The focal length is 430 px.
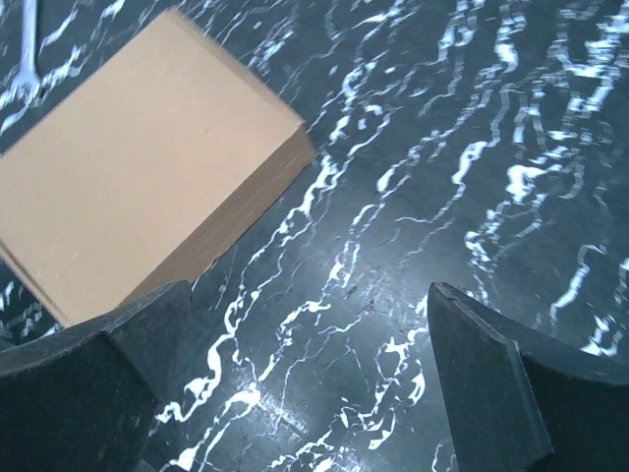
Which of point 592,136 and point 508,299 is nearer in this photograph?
point 508,299

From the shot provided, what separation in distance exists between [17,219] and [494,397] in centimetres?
41.5

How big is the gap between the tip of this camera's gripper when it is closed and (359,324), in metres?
0.251

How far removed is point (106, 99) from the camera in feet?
1.295

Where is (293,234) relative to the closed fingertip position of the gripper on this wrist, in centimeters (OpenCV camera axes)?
(-1.7, -2.1, 26.4)

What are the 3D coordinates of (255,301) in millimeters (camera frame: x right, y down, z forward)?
(-56, 61, 403)

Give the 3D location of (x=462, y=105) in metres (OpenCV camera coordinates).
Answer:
(0.150, -0.132, 0.428)

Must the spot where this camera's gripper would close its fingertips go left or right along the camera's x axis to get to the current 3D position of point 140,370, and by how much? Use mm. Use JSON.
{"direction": "left", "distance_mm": 42}

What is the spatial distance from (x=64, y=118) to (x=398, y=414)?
1.317 feet

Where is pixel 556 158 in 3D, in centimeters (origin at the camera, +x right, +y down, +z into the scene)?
(23.6, -7.5, 40.6)

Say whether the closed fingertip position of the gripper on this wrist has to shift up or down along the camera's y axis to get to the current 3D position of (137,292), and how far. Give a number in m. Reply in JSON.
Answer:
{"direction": "down", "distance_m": 0.028}

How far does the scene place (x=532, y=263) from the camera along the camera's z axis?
0.386 metres

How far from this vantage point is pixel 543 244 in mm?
389

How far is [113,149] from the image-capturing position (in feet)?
1.254

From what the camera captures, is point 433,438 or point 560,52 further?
point 560,52

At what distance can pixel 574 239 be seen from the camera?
1.271ft

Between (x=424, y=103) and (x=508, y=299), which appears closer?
(x=508, y=299)

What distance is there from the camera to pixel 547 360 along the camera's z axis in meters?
0.075

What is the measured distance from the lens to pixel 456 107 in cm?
42.8

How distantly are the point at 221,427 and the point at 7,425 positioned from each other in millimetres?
348

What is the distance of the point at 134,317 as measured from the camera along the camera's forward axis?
0.352 ft

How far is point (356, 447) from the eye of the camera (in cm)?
36.6

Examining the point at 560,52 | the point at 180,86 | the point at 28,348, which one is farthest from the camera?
the point at 560,52

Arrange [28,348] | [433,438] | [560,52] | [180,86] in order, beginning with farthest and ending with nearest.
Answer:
[560,52] → [180,86] → [433,438] → [28,348]

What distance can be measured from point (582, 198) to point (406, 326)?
209 mm

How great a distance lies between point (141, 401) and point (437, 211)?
0.343m

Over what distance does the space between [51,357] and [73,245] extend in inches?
12.77
